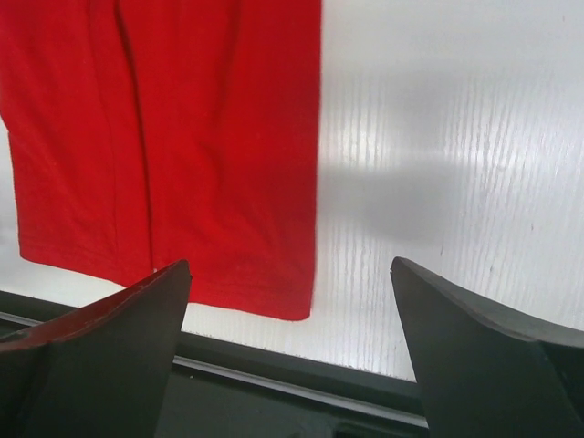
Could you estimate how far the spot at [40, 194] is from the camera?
0.278 metres
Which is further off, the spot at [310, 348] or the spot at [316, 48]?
the spot at [310, 348]
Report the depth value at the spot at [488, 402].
0.076 metres
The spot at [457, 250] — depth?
0.196 metres
